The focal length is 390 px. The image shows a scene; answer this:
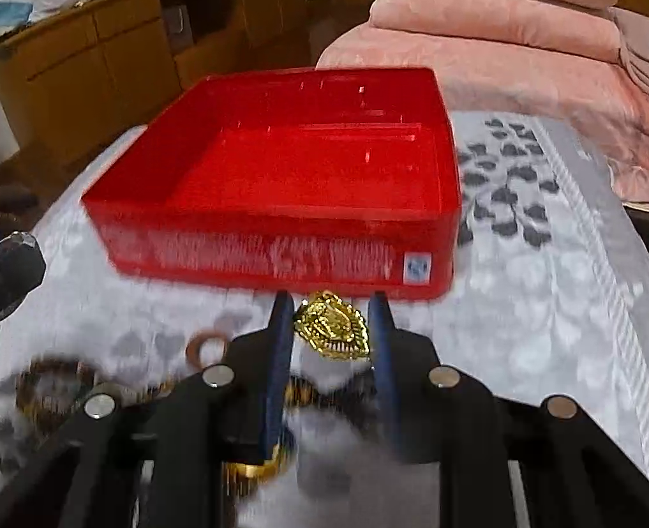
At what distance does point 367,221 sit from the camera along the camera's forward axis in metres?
0.192

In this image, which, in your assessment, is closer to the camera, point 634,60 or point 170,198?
point 170,198

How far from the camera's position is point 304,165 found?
13.86 inches

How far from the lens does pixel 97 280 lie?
10.72 inches

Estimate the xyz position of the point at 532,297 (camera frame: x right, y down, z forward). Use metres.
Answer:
(0.129, 0.025, 0.220)

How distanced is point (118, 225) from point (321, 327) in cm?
17.6

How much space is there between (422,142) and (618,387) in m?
0.278

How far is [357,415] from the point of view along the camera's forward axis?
185 mm

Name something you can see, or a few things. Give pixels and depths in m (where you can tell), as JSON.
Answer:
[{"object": "brown bead bracelet", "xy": [52, 394]}, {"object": "copper ring", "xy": [206, 347]}, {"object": "gold ornate pendant", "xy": [332, 326], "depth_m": 0.123}]

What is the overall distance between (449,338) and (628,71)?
832mm

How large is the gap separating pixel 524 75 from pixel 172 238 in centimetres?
70.6

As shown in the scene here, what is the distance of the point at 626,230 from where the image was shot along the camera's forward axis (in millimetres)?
242

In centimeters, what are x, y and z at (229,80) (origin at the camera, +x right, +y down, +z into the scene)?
(-10.2, -19.0, 37.2)

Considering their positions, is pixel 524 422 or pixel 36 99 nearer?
pixel 524 422

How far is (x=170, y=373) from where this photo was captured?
213 mm

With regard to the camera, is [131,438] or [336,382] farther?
[336,382]

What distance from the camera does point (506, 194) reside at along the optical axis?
29.0 cm

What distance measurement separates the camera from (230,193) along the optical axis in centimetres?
33.2
